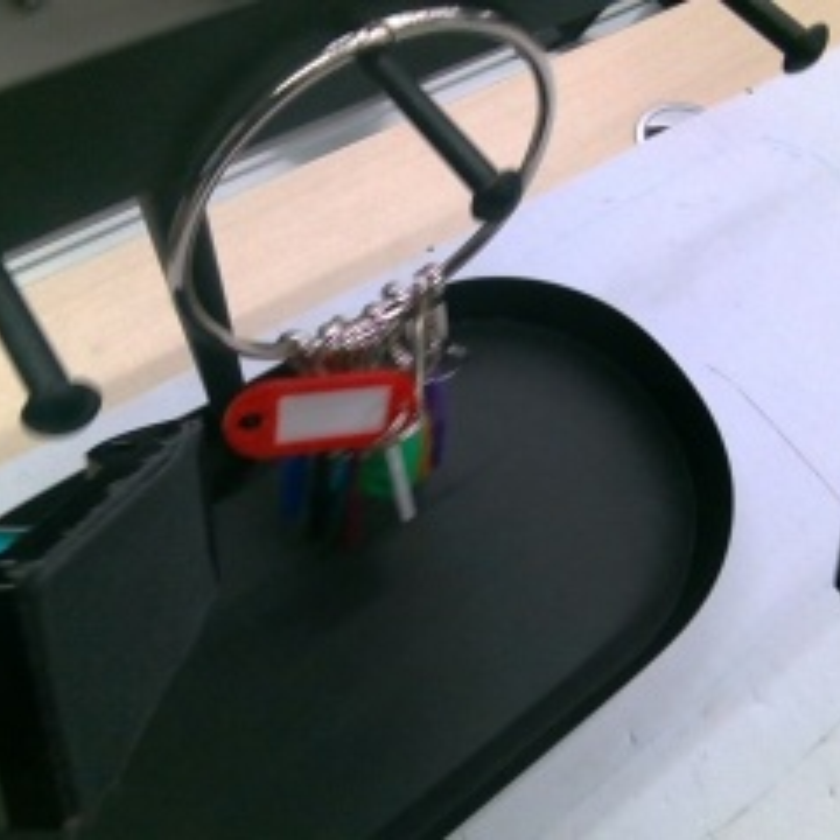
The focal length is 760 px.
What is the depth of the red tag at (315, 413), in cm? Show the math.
True size ≈ 4.7 cm
Edge pixels: (224, 422), (416, 405)
Apparent size = √((416 − 224)² + (422 − 405)²) = 193 px
Depth = focal length × true size ÷ apparent size = 760 × 4.7 ÷ 193 = 18.5 cm
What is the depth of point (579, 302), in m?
0.295
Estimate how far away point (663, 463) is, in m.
0.300
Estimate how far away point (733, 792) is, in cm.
25.4
